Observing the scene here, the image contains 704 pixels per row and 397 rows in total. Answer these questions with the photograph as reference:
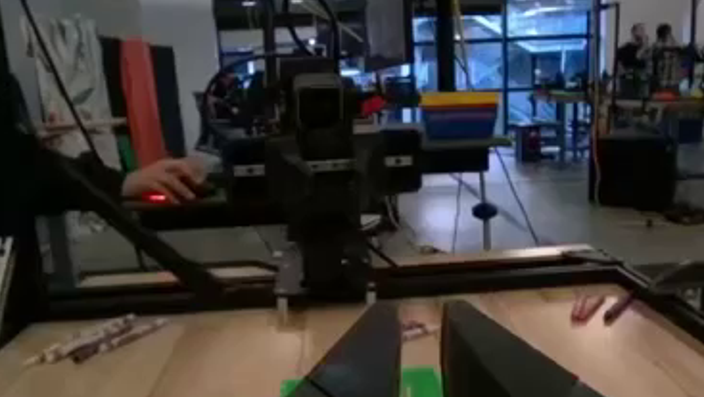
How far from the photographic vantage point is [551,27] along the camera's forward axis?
555.9 cm

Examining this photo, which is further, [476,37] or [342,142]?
[476,37]

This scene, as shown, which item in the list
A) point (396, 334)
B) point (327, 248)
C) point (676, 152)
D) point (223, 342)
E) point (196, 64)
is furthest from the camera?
point (196, 64)

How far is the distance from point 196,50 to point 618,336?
540.0 cm

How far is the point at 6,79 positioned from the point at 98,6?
510.5 cm

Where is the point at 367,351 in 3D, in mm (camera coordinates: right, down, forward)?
(2, 21, 83)

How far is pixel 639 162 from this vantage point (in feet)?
14.929

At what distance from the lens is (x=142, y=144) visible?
17.383 ft

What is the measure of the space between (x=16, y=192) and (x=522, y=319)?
59.4 centimetres

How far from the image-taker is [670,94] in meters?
4.788

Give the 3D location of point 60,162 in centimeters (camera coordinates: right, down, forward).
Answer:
(-33.8, -4.2, 72.9)

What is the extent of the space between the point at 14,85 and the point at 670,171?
179.60 inches

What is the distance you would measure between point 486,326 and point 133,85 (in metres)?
5.578

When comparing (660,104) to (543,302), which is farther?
(660,104)

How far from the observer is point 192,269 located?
75.2 centimetres

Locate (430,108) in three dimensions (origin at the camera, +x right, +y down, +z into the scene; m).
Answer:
(0.153, -0.174, 1.219)

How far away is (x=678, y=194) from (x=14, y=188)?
481.2cm

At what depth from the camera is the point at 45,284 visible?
0.755 meters

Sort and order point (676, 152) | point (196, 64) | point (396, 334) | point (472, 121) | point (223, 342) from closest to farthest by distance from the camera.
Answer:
point (396, 334), point (223, 342), point (472, 121), point (676, 152), point (196, 64)

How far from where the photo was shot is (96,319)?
2.469 feet

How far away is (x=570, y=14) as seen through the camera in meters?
5.523

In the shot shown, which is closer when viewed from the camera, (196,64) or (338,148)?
(338,148)

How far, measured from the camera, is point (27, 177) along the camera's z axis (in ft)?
2.378
